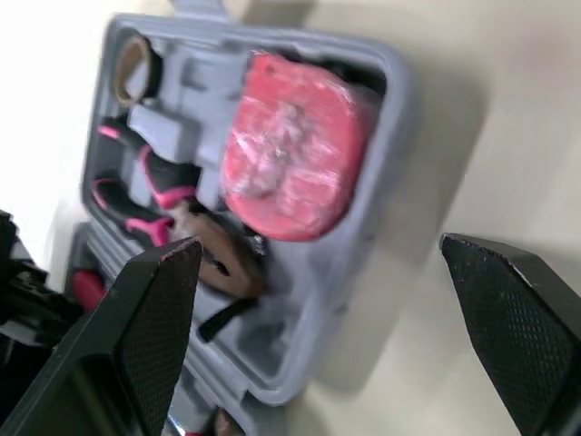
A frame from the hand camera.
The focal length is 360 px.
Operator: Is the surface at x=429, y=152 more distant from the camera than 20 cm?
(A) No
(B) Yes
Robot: (A) No
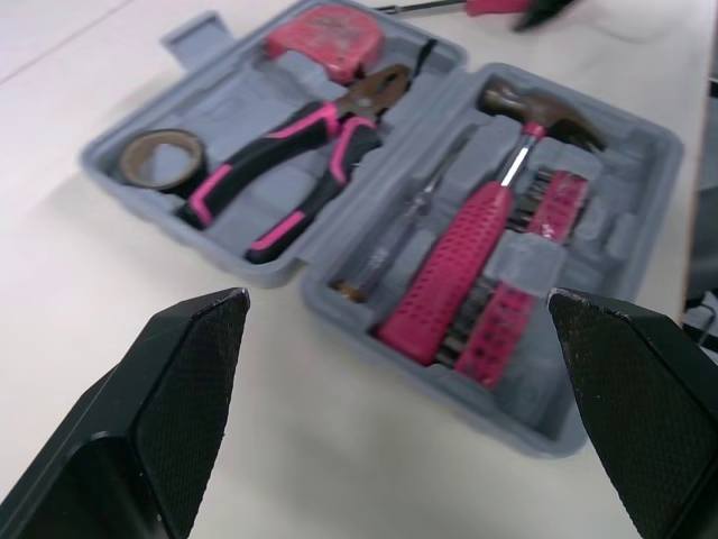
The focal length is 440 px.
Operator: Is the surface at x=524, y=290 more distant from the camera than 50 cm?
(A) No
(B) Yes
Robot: (A) No
